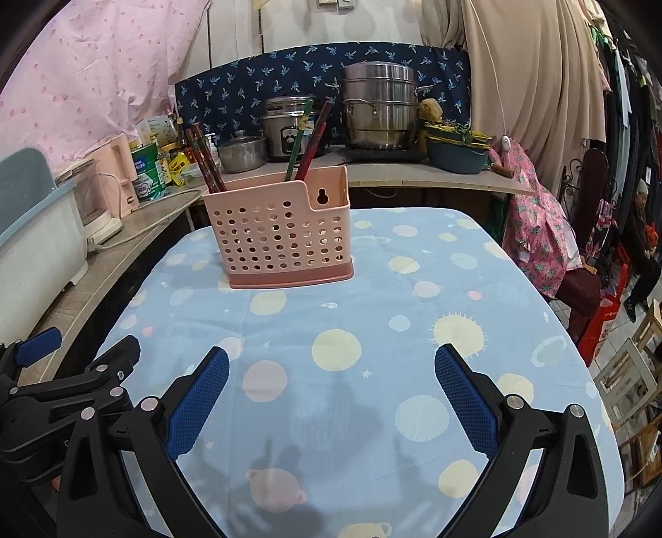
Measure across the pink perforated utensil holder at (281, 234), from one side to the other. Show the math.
True size ~ 16.0 cm
Edges: (273, 174), (287, 287)
Size in the image = sqrt((287 - 273)**2 + (287 - 174)**2) = 114 px
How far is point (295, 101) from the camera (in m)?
0.76
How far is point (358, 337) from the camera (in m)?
0.28
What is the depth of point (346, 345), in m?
0.27
